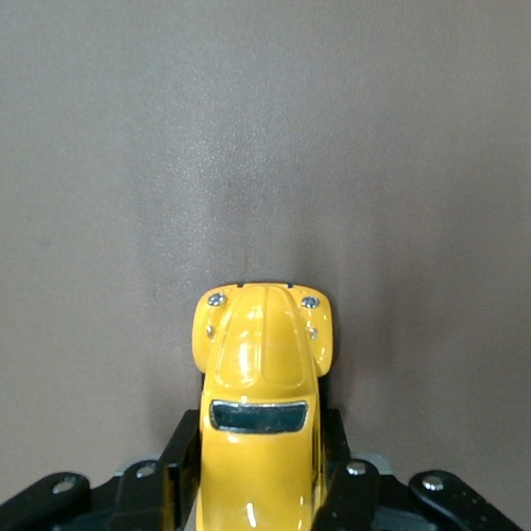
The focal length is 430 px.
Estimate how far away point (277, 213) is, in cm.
15.4
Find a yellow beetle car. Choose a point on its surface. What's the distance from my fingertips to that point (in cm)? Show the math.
Where the fingertips would meet: pixel (261, 432), depth ≈ 16.4 cm
Yellow beetle car: pixel (261, 336), depth ≈ 13.2 cm
Ahead = object depth - fingertip depth = 13.2 - 16.4 = -3.2 cm
Right of the fingertips ≈ 0.2 cm
Down from the fingertips ≈ -4.2 cm
Total distance = √(ahead² + right² + down²) = √((-3.2)² + 0.2² + (-4.2)²) = 5.3 cm
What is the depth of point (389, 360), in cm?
15.6
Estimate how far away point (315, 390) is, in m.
0.136
